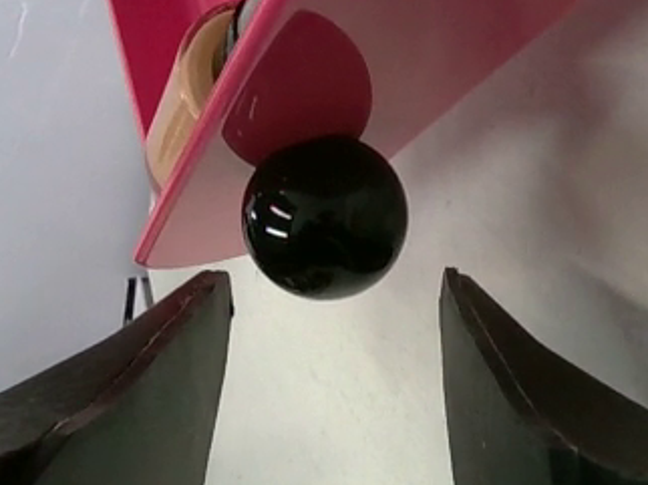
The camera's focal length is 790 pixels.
[request] Is the black knob near (322, 212) left or right of the gripper, and by how much?
[reply] left by 0.1cm
